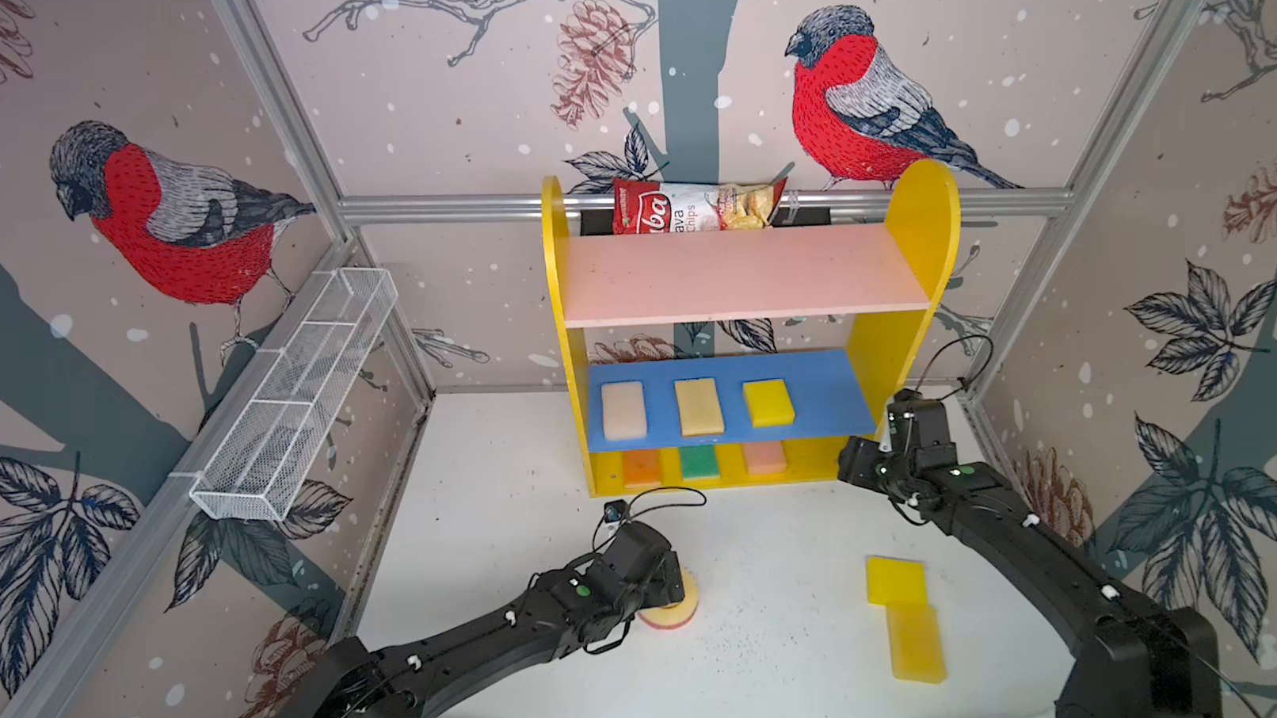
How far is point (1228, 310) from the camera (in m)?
0.69
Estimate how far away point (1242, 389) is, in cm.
68.0
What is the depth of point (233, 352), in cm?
75.8
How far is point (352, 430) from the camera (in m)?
1.01
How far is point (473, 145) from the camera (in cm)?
90.2
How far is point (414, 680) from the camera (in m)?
0.45
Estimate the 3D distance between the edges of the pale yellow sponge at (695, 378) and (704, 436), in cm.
11.5
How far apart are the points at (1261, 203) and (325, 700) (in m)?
1.05
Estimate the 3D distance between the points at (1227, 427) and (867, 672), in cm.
55.0
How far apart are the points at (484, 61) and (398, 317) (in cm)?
50.9
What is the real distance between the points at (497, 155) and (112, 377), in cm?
58.0
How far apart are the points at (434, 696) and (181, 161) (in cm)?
68.8
